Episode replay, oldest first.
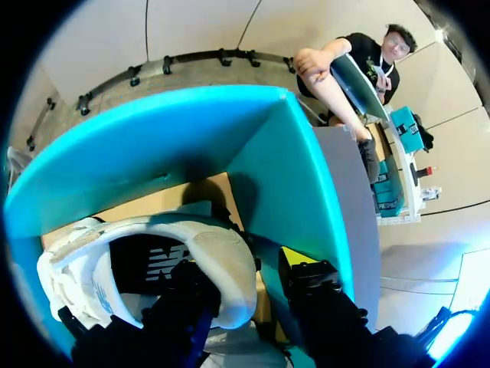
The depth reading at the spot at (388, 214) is 89.8 centimetres.
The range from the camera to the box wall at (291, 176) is 8.3 centimetres.
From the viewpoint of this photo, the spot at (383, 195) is 92.0 centimetres away.
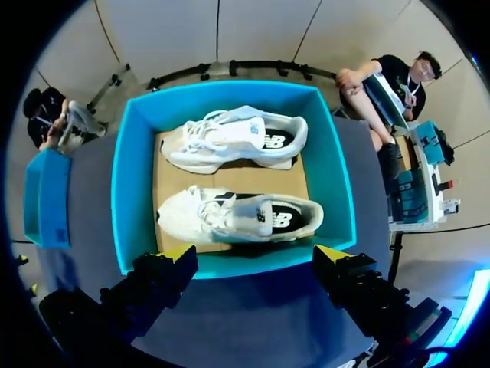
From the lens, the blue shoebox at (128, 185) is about 21.5 centimetres away.
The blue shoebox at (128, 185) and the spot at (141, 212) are 6.1 centimetres apart.
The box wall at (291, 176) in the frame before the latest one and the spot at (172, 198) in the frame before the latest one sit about 13.5 centimetres from each other.
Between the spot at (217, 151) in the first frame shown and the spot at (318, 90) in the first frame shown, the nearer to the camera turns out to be the spot at (217, 151) in the first frame shown.
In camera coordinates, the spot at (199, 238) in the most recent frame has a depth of 23.7 centimetres.
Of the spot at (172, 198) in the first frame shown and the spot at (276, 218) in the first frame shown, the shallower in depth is the spot at (276, 218) in the first frame shown.
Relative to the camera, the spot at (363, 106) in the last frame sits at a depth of 64.4 centimetres.
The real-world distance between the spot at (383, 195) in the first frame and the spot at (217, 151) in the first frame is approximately 127.2 centimetres.
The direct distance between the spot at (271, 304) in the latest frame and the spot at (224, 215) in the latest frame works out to 25.5 centimetres.
